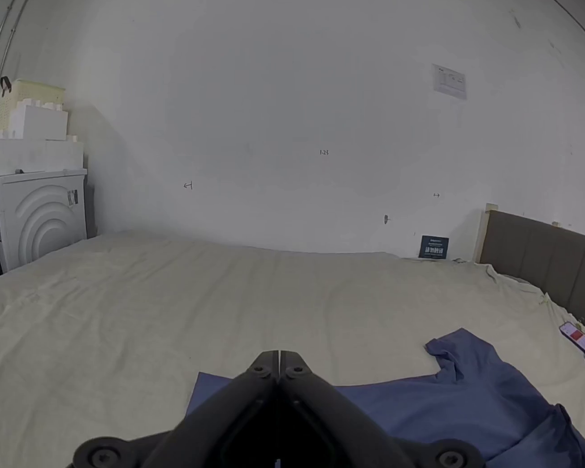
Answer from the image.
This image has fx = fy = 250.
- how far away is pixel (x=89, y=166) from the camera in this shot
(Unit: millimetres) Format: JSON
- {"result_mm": 1134}
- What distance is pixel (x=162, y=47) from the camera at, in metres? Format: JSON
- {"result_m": 1.003}
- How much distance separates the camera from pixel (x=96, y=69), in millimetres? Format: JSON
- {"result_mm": 1004}
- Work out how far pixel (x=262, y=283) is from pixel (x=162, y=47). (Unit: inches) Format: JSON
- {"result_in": 52.2}
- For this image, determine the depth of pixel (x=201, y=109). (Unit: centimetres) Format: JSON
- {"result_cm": 109.2}
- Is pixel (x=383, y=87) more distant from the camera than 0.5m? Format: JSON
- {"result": true}
